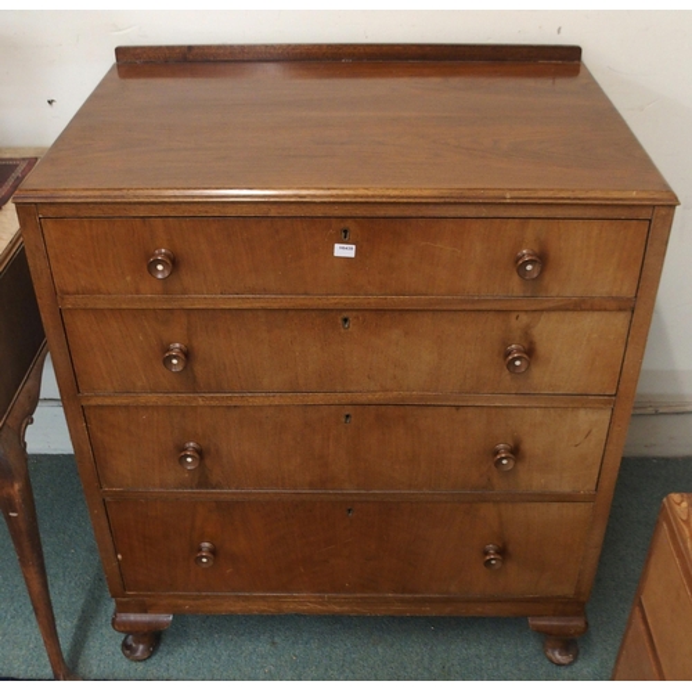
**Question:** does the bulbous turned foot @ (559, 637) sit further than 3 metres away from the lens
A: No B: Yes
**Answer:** A: No

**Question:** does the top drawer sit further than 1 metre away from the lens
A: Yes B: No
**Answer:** A: Yes

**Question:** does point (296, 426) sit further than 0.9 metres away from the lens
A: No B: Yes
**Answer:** B: Yes

